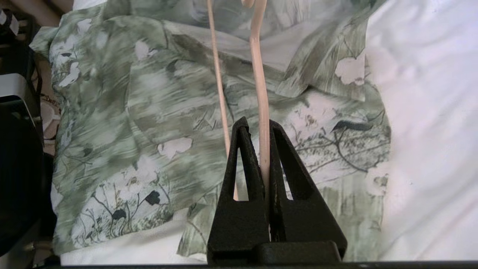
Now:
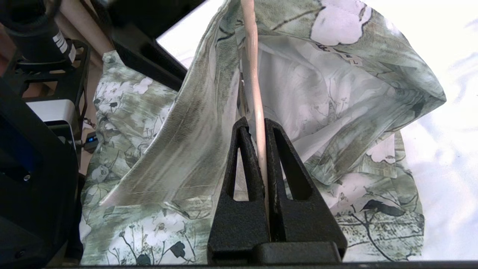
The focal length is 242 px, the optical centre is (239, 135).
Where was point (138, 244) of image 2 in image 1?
[112, 201]
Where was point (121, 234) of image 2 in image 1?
[92, 195]
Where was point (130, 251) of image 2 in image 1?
[105, 209]
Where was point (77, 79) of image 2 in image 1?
[24, 52]
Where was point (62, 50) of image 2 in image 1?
[2, 21]
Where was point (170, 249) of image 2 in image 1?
[145, 199]
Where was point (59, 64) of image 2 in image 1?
[2, 37]
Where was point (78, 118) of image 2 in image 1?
[33, 93]
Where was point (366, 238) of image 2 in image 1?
[337, 155]
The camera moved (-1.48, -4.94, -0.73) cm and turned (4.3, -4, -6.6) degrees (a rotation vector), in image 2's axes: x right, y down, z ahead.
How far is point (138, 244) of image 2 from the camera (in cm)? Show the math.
Same point in image 1: (112, 201)
Lens distortion: small
With the camera's turn undone = (112, 201) rotated by (-4.3, 4, 6.6) degrees = (123, 204)
Parallax in y = 204 - 244 = -40 px
Pixels from centre = 204 - 135 = 69 px
Depth = (focal length · move down - pixels from centre · move ahead) / parallax = (242 · (-4.94) - 69 · (-0.73)) / (-40) = (-1195.48 - (-50.37)) / (-40) = -1145.11 / (-40) = 28.6 cm
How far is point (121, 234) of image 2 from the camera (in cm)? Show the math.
Same point in image 1: (92, 195)
Lens distortion: small
With the camera's turn undone = (92, 195) rotated by (-4.3, 4, 6.6) degrees = (105, 196)
Parallax in y = 196 - 234 = -38 px
Pixels from centre = 196 - 135 = 61 px
Depth = (focal length · move down - pixels from centre · move ahead) / parallax = (242 · (-4.94) - 61 · (-0.73)) / (-38) = (-1195.48 - (-44.53)) / (-38) = -1150.95 / (-38) = 30.3 cm
